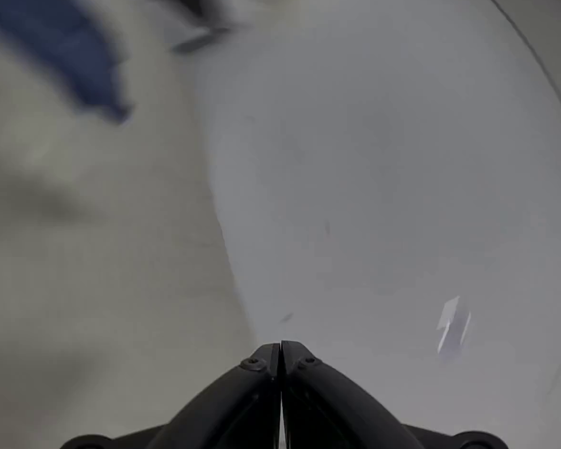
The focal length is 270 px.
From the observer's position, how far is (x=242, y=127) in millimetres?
1335

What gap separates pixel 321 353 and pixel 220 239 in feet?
2.234

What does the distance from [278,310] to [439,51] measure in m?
1.750

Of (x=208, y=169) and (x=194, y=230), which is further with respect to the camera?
(x=208, y=169)

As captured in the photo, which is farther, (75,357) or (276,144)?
(276,144)

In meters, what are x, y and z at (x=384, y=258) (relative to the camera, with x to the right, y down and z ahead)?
(0.484, 0.159, 1.199)

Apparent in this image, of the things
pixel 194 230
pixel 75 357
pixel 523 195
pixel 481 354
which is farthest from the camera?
pixel 523 195

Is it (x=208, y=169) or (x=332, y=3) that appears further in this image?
(x=332, y=3)

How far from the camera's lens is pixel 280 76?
1.370 meters

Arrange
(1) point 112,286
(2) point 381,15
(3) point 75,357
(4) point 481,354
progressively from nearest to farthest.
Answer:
(3) point 75,357
(1) point 112,286
(4) point 481,354
(2) point 381,15

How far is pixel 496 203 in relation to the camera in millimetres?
1189

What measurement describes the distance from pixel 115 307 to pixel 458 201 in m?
1.473

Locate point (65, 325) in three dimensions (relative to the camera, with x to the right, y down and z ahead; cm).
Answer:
(-26.3, 12.1, 24.9)

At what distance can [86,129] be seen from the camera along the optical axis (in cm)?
34.6

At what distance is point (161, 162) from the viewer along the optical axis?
62.6cm

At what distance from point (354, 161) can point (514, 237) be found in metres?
1.037

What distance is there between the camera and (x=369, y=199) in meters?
1.246

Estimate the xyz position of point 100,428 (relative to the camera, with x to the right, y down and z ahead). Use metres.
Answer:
(-0.242, 0.270, 0.240)

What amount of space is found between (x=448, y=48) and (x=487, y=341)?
172.5 centimetres

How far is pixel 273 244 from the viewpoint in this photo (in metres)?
1.234

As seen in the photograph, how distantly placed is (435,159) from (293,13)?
123.8 centimetres

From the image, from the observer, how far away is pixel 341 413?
0.195ft

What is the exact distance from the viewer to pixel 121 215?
1.382 ft
